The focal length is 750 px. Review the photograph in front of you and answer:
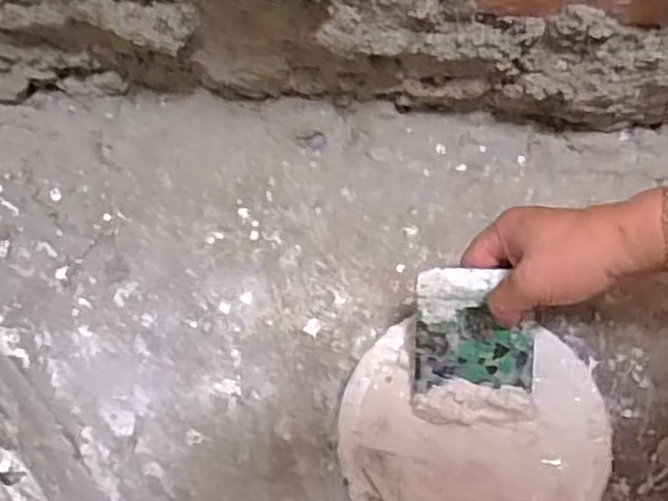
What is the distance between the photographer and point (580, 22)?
1.615 feet

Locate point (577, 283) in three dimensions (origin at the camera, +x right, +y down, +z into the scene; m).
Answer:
(0.142, 0.019, 0.430)

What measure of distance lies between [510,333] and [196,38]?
31.4cm

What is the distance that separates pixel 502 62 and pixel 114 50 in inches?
12.11

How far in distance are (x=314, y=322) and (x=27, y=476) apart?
0.767 ft

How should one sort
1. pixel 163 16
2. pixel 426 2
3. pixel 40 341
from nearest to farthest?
pixel 426 2 → pixel 163 16 → pixel 40 341

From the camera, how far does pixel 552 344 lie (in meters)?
0.521

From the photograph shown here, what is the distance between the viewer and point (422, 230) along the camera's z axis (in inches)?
23.97

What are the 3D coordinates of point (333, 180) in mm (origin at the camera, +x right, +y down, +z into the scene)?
(-1, -58, 630)

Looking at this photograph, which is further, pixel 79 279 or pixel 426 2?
pixel 79 279

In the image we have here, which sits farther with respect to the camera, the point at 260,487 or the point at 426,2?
the point at 260,487

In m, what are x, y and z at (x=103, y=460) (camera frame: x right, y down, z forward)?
(-0.170, 0.155, 0.562)

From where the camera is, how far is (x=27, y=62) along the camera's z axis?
61.9 cm

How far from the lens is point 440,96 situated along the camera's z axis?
1.932 feet

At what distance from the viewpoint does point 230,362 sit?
586mm

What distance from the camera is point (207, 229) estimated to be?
2.054 feet

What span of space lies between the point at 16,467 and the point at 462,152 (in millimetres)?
400

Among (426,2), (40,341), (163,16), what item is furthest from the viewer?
(40,341)

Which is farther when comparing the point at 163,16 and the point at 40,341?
the point at 40,341

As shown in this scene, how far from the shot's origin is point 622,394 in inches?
21.49

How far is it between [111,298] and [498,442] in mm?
324

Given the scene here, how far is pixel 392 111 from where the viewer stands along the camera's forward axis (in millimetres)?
619

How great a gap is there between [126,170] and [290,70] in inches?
6.61
